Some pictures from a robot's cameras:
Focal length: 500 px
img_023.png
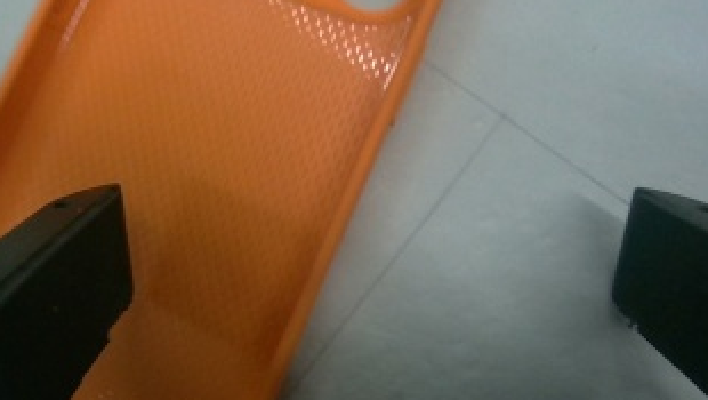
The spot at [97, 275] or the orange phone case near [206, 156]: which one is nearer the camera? the spot at [97, 275]
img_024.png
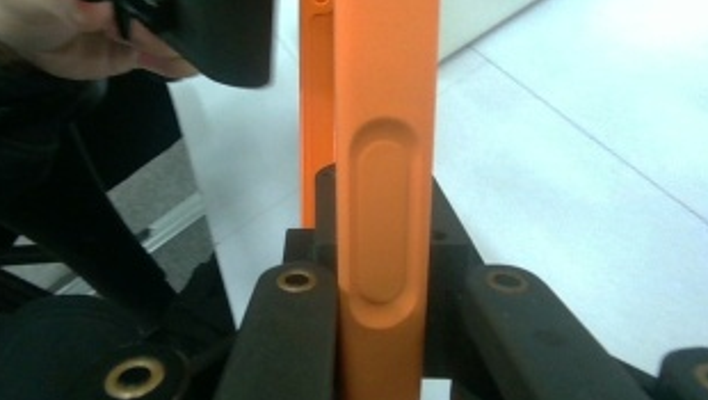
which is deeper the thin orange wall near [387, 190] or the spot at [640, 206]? the spot at [640, 206]
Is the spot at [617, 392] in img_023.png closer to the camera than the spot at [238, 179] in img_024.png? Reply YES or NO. YES
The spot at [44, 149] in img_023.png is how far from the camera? approximately 10.5 cm
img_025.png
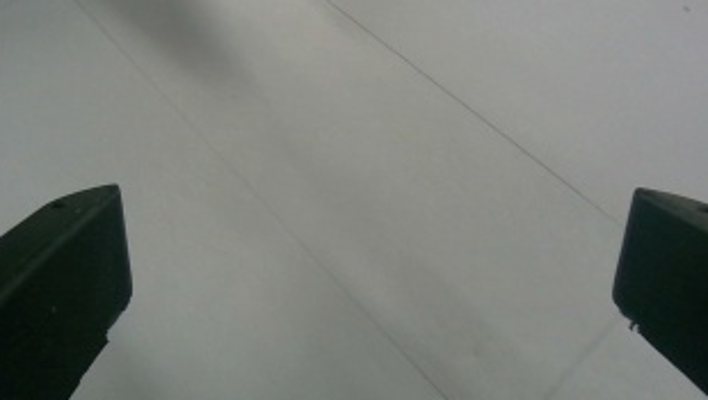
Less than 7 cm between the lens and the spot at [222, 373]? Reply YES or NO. NO
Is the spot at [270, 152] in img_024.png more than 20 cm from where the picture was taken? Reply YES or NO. YES
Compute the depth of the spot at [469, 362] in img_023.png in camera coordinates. approximately 10.1 cm
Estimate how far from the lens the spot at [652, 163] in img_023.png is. approximately 10.5 cm
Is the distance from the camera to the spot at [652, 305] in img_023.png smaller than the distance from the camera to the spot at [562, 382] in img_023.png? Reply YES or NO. YES
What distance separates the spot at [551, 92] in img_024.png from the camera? approximately 26.5 cm
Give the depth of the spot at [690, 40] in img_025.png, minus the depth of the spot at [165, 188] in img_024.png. -126.9 cm
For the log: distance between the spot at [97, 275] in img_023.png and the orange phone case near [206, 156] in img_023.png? approximately 3.7 cm
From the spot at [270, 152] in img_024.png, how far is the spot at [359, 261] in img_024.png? approximately 27.0 cm
